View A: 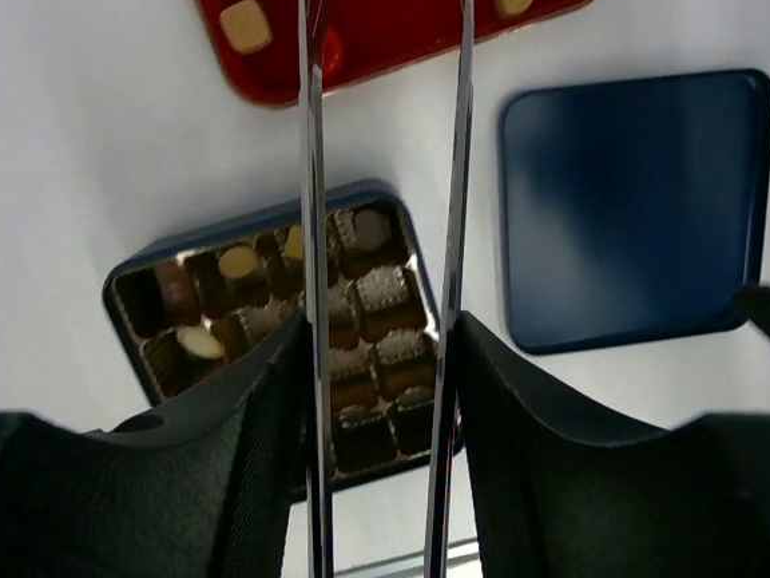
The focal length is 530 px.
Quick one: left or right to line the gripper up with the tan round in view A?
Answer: left
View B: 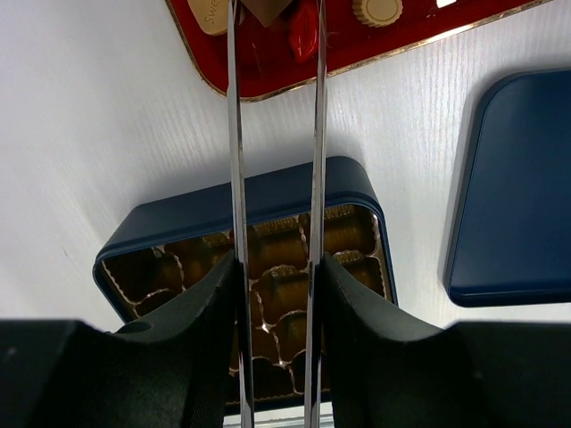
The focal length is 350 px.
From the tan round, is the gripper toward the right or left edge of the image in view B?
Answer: left
